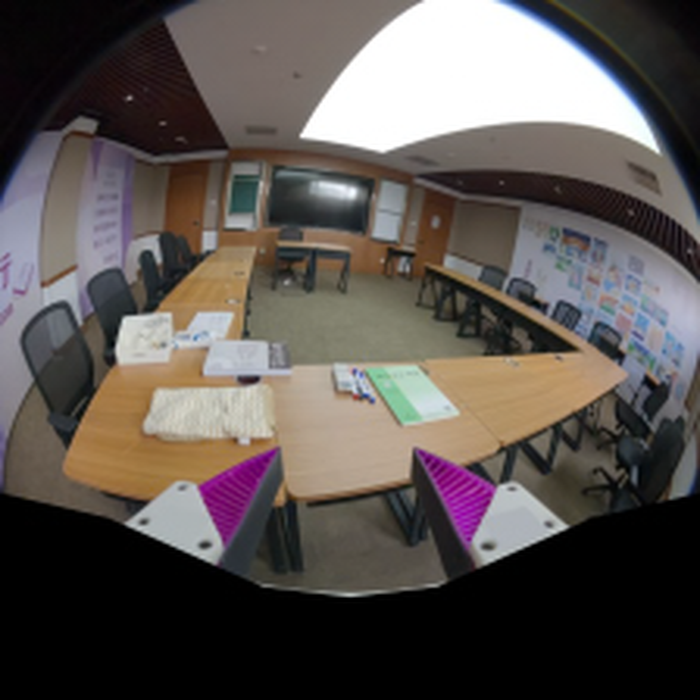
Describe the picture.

A fisheye view of a meeting room shows wooden tables arranged around an open carpeted area, with a two-jawed gripper in the foreground.

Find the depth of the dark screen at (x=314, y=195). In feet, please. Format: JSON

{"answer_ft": 17.1}

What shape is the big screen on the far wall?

The screen is a wide rectangle.

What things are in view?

There are wooden tables, black chairs, a large screen, a green book, markers, a folded cream cloth, a white box and a gripper with purple inner surfaces.

